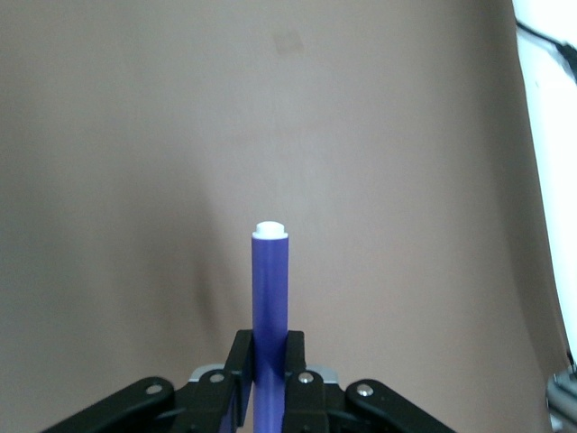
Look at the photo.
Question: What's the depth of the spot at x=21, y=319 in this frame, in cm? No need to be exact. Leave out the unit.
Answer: 37

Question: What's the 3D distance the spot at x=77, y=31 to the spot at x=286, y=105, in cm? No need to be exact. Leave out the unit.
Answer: 22

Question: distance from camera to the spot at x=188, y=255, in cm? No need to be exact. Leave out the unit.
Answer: 39

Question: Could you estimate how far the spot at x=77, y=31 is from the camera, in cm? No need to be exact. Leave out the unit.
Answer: 35

